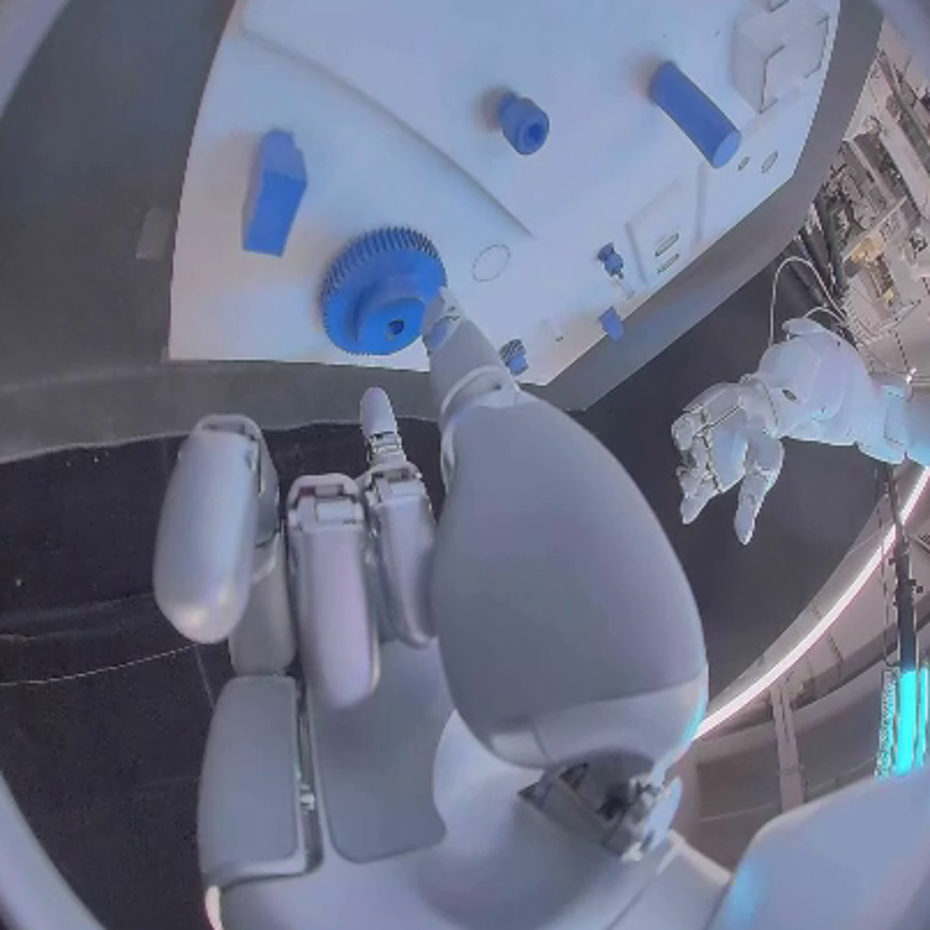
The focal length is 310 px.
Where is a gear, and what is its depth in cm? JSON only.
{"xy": [384, 289], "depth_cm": 11.8}
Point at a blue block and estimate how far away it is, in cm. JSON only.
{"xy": [275, 192], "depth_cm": 5.8}
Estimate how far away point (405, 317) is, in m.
0.132
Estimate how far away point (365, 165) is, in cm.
8.7
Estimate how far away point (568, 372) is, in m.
0.411
